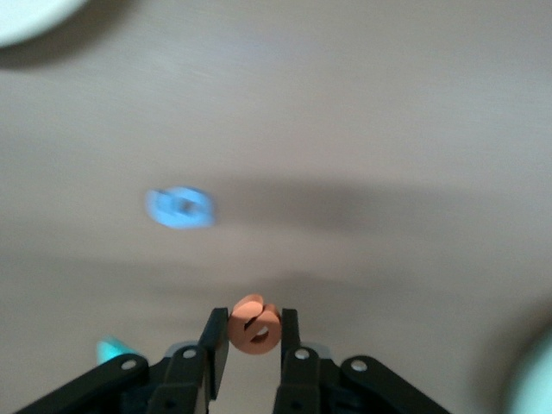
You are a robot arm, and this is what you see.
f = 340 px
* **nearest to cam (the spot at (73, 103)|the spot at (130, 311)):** The spot at (73, 103)
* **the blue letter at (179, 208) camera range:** 209 millimetres
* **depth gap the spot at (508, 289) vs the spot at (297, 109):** 38 millimetres
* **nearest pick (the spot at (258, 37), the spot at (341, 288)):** The spot at (258, 37)
